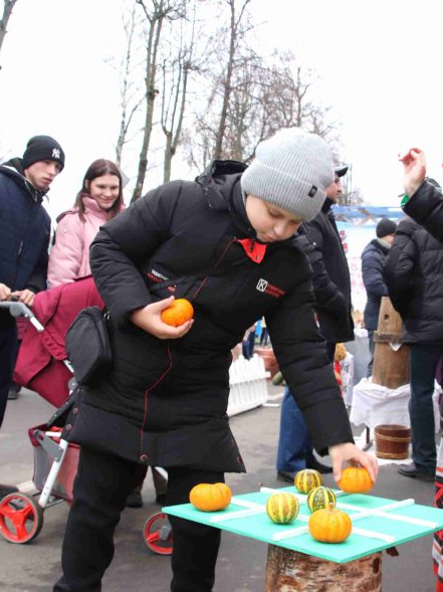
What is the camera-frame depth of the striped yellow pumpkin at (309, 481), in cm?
249.2
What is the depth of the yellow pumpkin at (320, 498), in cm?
219.9
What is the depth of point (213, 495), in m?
2.186
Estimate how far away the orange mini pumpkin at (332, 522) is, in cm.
191.5
